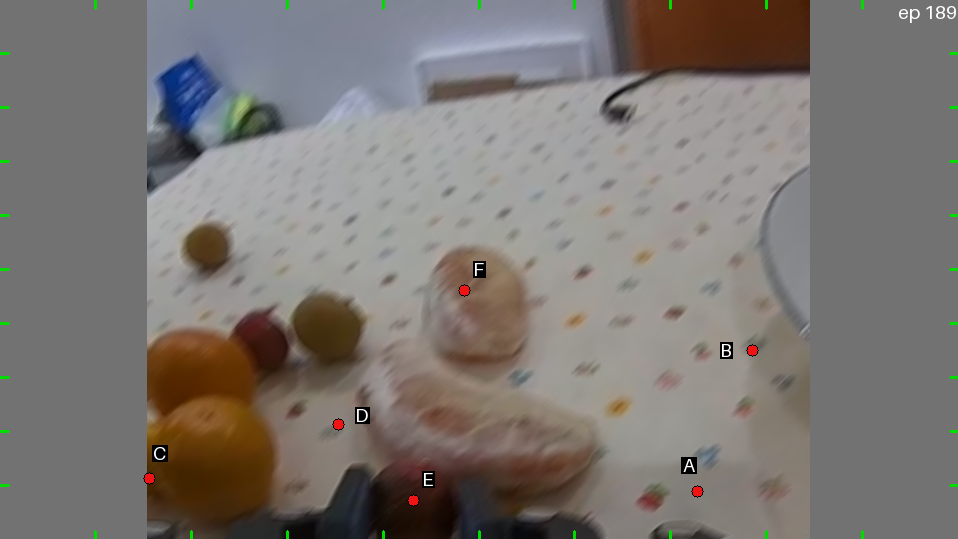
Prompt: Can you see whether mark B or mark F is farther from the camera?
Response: Mark F, it's more distant.

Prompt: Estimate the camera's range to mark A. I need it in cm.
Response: 16.5 cm, roughly.

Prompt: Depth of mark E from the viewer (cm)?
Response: 12.5 cm.

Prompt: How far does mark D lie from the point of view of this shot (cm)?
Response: Estimated at 21.9 cm.

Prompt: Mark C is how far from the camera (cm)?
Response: The depth is 19.1 cm.

